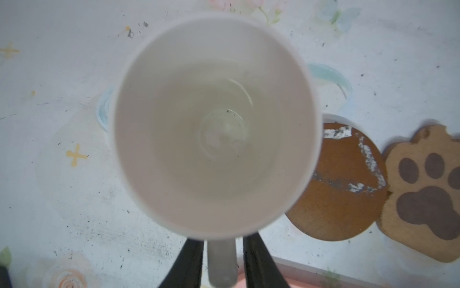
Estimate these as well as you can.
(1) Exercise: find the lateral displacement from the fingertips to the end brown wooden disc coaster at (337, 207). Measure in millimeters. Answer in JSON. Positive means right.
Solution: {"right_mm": 111}
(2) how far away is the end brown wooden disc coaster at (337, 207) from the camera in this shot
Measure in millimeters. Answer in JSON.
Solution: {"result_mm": 159}
